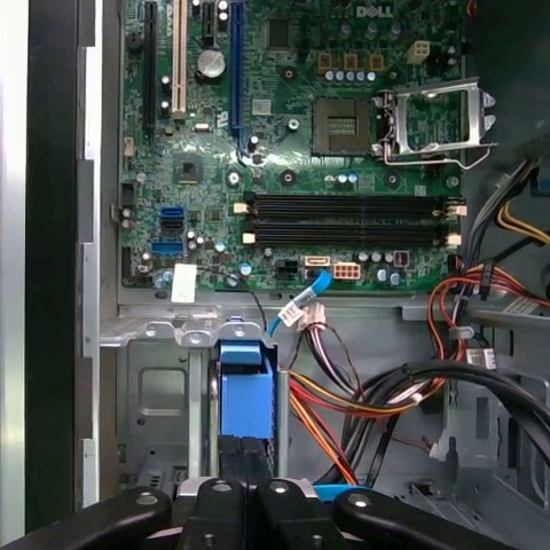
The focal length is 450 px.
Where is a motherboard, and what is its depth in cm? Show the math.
Pixel: (260, 180)
Edges: (123, 146), (429, 146)
Span in the image = 429 - 123 = 306 px
True span ≈ 22.2 cm
Depth = focal length * true span / span in the image = 450 * 22.2 / 306 = 32.6 cm
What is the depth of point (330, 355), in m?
0.34
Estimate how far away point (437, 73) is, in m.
0.33
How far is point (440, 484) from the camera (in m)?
0.34
